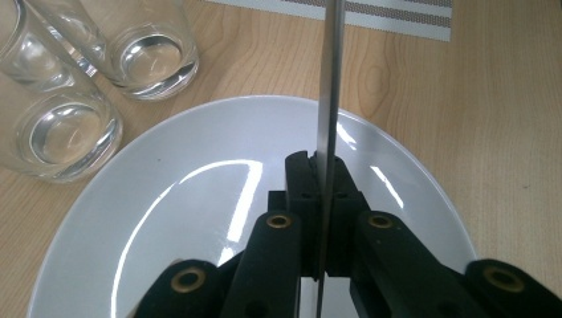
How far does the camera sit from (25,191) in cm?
17.6

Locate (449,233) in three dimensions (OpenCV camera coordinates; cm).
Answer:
(8.0, 3.5, 13.5)

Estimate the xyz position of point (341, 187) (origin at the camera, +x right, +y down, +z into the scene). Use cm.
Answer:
(1.7, 0.8, 8.4)

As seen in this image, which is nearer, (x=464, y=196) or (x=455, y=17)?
(x=464, y=196)

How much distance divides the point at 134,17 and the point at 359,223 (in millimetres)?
159

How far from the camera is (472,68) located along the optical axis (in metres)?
0.20

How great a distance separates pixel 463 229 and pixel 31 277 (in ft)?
0.74

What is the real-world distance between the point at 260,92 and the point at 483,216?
0.16 metres

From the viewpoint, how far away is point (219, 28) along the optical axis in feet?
0.74

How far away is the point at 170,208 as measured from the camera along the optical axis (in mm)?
160

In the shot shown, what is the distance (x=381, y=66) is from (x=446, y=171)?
0.09 m

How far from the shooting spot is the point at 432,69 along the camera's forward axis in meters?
0.20

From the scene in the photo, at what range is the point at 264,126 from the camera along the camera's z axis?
6.67 inches

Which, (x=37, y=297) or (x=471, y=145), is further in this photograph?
(x=471, y=145)

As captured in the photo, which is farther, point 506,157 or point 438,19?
point 438,19

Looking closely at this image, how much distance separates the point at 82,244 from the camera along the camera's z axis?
0.466 ft

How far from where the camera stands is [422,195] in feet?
0.48
